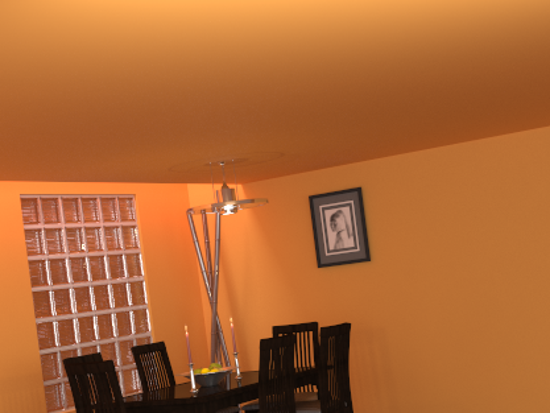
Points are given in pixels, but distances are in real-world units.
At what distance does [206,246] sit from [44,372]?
5.26 feet

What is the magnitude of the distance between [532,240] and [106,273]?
2479 millimetres

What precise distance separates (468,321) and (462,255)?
0.39 m

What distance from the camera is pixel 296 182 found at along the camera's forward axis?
24.5 ft

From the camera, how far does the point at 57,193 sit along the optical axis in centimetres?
670

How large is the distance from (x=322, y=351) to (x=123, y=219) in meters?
2.00

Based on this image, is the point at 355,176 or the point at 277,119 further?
the point at 355,176

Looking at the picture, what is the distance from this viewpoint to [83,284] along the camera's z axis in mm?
6818

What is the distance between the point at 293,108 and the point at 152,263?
9.67 feet

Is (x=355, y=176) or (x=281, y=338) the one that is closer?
(x=281, y=338)

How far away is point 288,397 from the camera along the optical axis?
17.9 feet

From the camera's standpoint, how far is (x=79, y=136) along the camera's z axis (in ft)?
15.1

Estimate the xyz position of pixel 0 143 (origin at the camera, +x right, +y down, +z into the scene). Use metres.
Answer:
(-1.06, -0.25, 4.49)

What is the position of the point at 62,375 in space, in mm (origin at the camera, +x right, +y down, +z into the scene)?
(-1204, 957, 6524)

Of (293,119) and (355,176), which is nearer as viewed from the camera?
(293,119)

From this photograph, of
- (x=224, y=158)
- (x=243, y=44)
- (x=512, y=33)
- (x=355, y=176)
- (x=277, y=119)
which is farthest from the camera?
(x=355, y=176)

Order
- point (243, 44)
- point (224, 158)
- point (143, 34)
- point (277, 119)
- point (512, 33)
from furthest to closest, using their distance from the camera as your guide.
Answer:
point (224, 158)
point (277, 119)
point (512, 33)
point (243, 44)
point (143, 34)

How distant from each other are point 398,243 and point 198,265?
4.78 feet

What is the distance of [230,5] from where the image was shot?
2866 millimetres

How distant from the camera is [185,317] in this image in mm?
7631

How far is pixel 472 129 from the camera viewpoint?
6.33 meters

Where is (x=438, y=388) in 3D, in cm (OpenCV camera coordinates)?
(97, 108, 699)

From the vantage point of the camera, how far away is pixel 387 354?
7154mm
